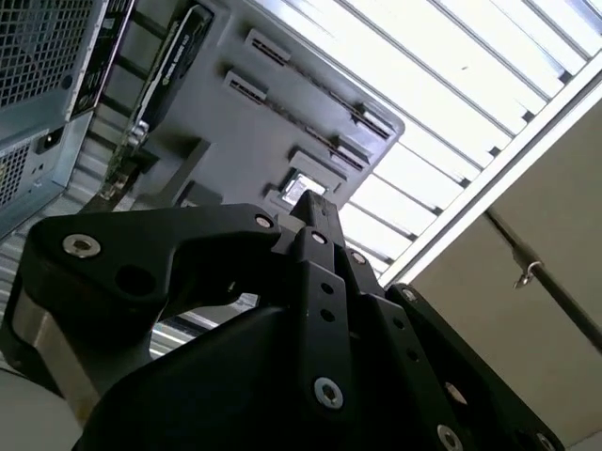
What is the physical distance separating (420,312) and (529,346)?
188.7 cm

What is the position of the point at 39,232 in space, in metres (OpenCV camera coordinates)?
(-0.048, 0.001, 0.068)

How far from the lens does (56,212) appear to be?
39.8 cm

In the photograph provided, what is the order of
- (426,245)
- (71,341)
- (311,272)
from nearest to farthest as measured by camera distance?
(71,341) → (311,272) → (426,245)

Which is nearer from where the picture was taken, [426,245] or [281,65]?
[281,65]

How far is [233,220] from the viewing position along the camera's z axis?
0.105m

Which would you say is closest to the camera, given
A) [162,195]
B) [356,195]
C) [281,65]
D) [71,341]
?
[71,341]

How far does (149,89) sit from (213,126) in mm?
89

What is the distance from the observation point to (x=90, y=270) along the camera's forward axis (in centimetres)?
6.6

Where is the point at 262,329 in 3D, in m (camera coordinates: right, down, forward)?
(-0.008, 0.022, 0.079)

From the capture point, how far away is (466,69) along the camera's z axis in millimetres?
319

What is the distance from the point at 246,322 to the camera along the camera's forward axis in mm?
79

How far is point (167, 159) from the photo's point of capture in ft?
1.170

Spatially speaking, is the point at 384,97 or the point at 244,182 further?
the point at 244,182

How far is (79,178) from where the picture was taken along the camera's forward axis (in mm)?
376

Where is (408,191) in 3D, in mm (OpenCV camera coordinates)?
(111, -34, 380)

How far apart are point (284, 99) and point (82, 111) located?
0.558ft

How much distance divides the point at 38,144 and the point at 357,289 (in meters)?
0.314

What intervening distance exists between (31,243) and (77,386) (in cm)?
2.7

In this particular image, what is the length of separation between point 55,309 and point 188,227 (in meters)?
0.034

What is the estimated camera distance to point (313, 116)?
0.333m

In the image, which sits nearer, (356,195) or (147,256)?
(147,256)

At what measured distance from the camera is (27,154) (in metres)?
0.294
